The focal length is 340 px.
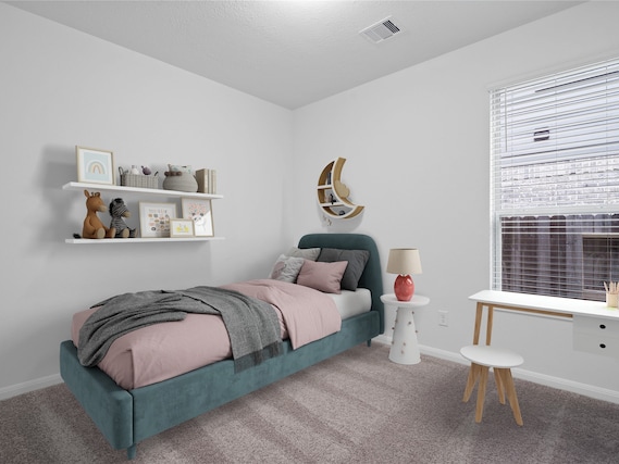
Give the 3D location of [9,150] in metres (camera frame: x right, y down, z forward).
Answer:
(-2.13, -0.58, 2.50)

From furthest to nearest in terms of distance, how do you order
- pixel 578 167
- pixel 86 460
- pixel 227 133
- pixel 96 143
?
1. pixel 227 133
2. pixel 96 143
3. pixel 578 167
4. pixel 86 460

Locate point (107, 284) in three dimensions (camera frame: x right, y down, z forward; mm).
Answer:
(-1706, 441, 2955)

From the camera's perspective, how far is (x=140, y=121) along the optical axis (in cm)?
315

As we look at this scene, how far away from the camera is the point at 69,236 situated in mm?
2745

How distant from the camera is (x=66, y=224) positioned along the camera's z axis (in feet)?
8.98

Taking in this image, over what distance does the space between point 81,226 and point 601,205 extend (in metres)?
3.85

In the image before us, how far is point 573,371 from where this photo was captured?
2390 mm

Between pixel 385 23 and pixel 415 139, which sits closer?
pixel 385 23

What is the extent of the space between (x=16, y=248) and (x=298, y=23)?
264 centimetres

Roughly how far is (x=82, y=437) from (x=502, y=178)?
3.36 metres

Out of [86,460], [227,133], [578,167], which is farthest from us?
[227,133]

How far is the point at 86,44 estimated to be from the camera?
2.83 m

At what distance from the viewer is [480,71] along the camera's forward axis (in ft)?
9.34

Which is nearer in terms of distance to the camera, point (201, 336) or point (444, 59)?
point (201, 336)

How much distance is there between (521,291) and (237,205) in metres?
2.89

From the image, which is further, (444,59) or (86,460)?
(444,59)

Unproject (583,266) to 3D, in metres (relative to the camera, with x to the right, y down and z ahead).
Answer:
(1.98, 0.25, 2.43)

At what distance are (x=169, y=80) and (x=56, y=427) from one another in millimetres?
2894

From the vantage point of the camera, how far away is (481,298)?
89.1 inches

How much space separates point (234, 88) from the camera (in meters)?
3.86

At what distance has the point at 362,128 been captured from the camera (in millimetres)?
3706

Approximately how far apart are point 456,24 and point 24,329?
3.95 metres
